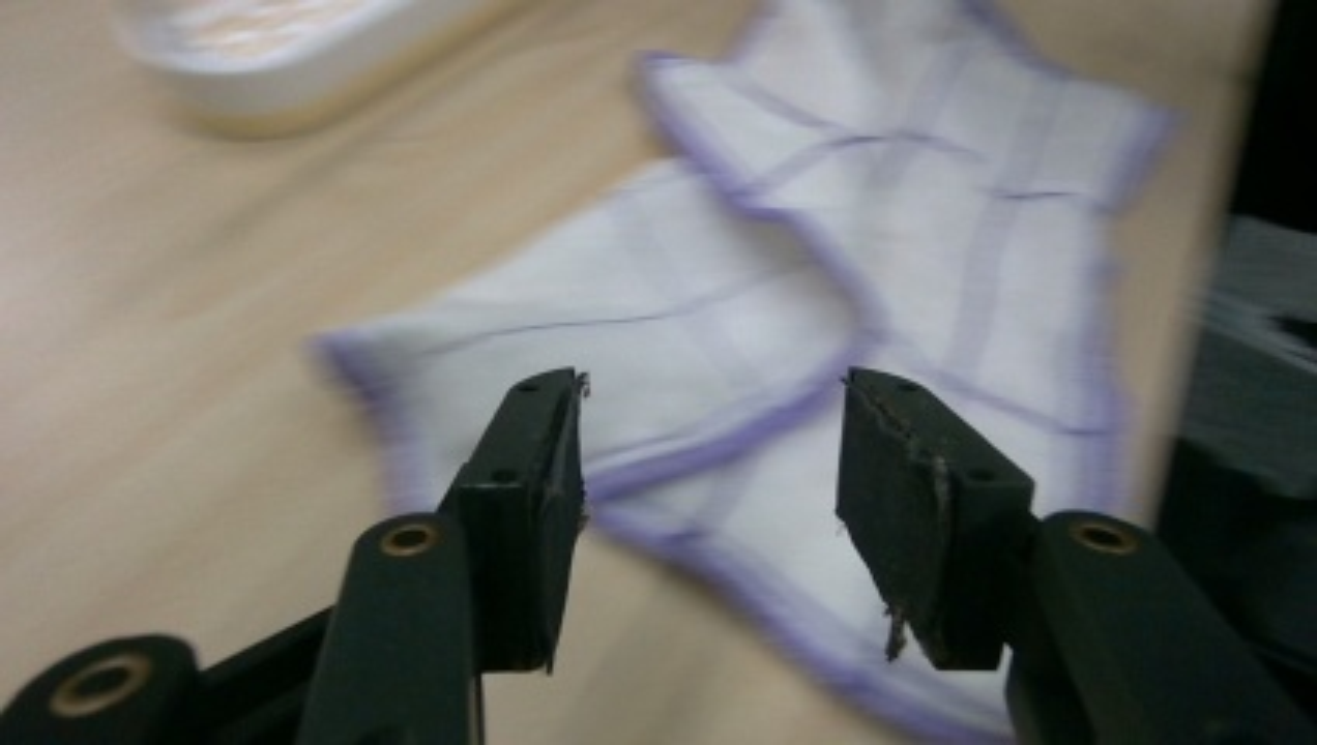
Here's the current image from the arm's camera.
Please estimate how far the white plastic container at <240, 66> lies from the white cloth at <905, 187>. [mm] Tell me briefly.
That's roughly 224 millimeters.
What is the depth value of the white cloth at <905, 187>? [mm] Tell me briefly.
Estimated at 242 millimeters.
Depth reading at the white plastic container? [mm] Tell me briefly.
Estimated at 209 millimeters.
